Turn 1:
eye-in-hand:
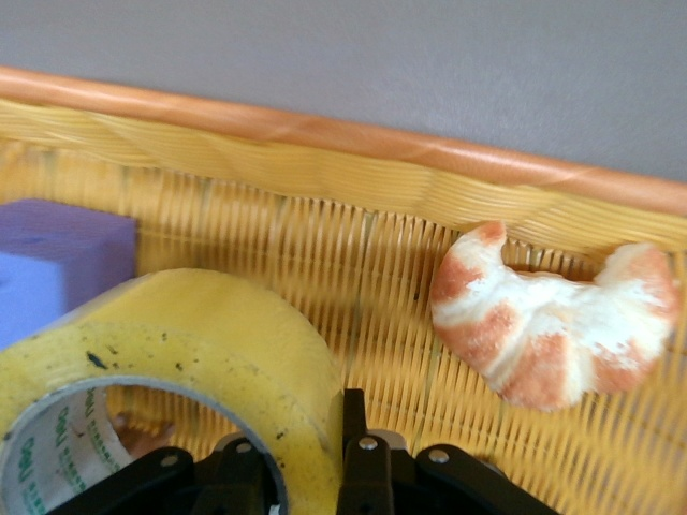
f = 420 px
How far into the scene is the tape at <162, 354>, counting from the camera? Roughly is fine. I'd say 10 cm.
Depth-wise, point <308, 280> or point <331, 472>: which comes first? Point <331, 472> is closest.
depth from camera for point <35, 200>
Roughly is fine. Depth: 22 cm.
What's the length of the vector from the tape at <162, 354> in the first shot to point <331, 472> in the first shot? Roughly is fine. Close to 5 cm.
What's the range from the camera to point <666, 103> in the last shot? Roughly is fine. About 19 cm from the camera.
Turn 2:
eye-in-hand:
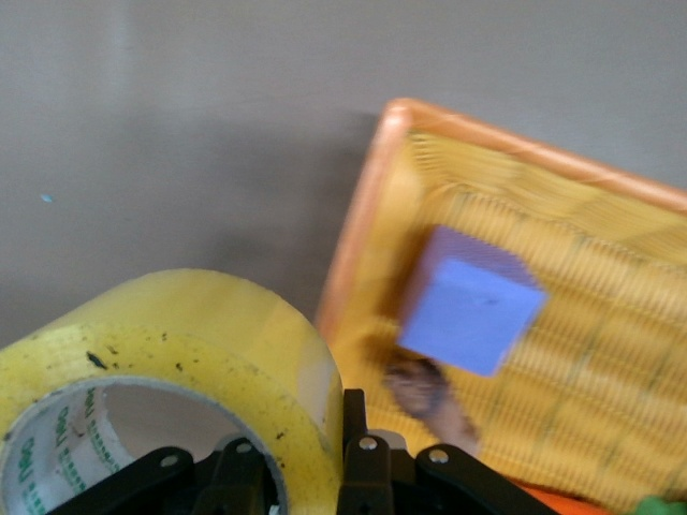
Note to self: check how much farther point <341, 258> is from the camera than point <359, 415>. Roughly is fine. 9 cm behind.
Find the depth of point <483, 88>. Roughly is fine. About 27 cm from the camera.
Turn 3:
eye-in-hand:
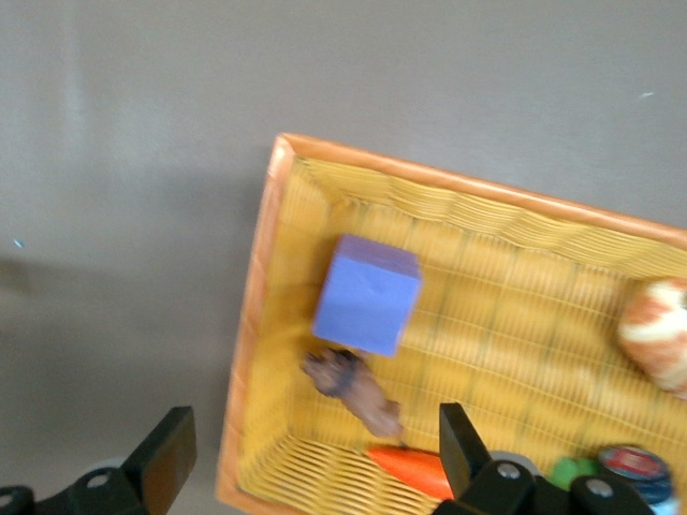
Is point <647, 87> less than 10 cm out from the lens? no
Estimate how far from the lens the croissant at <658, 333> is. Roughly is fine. Roughly 28 cm.
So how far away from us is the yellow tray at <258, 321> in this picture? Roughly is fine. That's 29 cm.
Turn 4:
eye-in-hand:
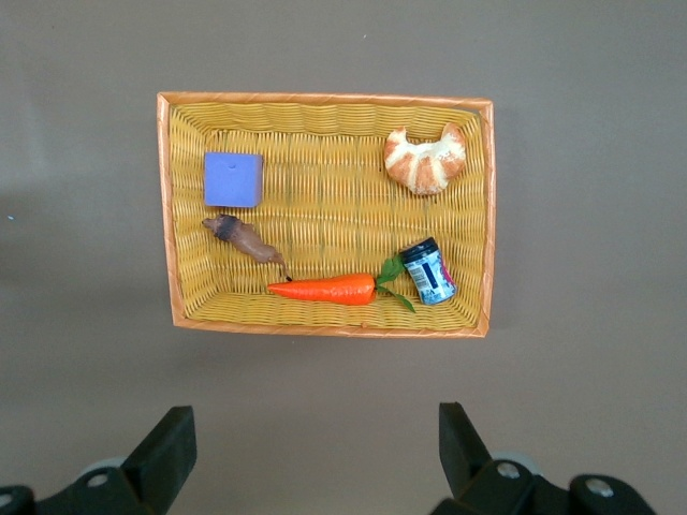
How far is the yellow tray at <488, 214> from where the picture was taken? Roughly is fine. 50 cm.
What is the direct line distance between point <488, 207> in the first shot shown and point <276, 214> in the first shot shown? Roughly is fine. That's roughly 11 cm.
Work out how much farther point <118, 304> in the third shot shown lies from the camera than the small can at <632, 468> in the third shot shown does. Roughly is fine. by 7 cm
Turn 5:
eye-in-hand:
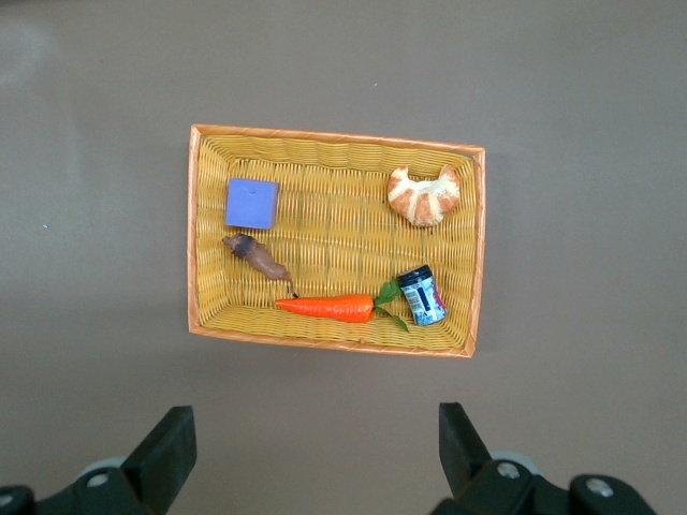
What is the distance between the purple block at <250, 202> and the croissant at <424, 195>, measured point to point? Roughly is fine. Close to 23 cm.
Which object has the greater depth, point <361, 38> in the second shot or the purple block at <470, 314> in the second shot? Point <361, 38> in the second shot, by depth.
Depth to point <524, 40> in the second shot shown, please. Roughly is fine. Close to 26 cm.
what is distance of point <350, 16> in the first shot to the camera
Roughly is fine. Depth: 20 cm.
